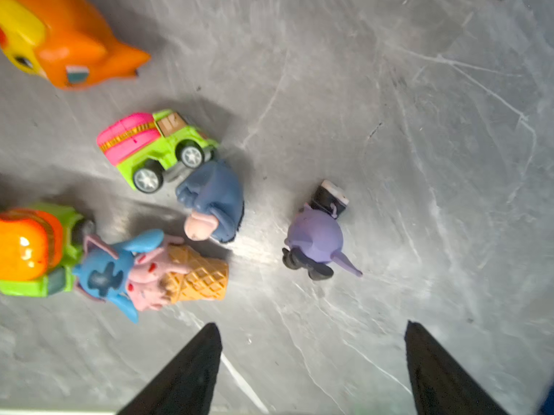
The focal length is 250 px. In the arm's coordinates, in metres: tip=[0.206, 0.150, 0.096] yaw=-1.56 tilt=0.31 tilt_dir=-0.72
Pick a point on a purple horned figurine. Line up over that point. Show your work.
Purple horned figurine: pixel (313, 241)
Going straight down, the gripper lands at: (296, 267)
Error right in the image ≈ 0.011 m
Error up in the image ≈ 0.015 m
Image right, in the arm's axes = (cos(yaw), sin(yaw)) = (cos(-1.56), sin(-1.56)) = (0.011, -1.000)
Image up, in the arm's axes = (-sin(yaw), cos(yaw)) = (1.000, 0.011)
Move = error right · image right + error up · image up = 0.011 · (0.011, -1.000) + 0.015 · (1.000, 0.011) = (0.015, -0.011) m
New position = tip + move = (0.206, 0.150) + (0.015, -0.011) = (0.221, 0.139) m
Distance to move = √(0.015² + (-0.011)²) = 0.019 m
Already lined up (within 0.02 m)? 0.019 < 0.02, so yes
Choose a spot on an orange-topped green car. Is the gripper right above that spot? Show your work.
Orange-topped green car: pixel (29, 241)
Going straight down, the gripper lands at: (296, 267)
Error right in the image ≈ -0.125 m
Error up in the image ≈ 0.025 m
Image right, in the arm's axes = (cos(yaw), sin(yaw)) = (cos(-1.56), sin(-1.56)) = (0.011, -1.000)
Image up, in the arm's axes = (-sin(yaw), cos(yaw)) = (1.000, 0.011)
Move = error right · image right + error up · image up = -0.125 · (0.011, -1.000) + 0.025 · (1.000, 0.011) = (0.024, 0.125) m
New position = tip + move = (0.206, 0.150) + (0.024, 0.125) = (0.230, 0.275) m
Distance to move = √(0.024² + 0.125²) = 0.127 m
Lined up (within 0.02 m)? 0.127 ≥ 0.02, so no
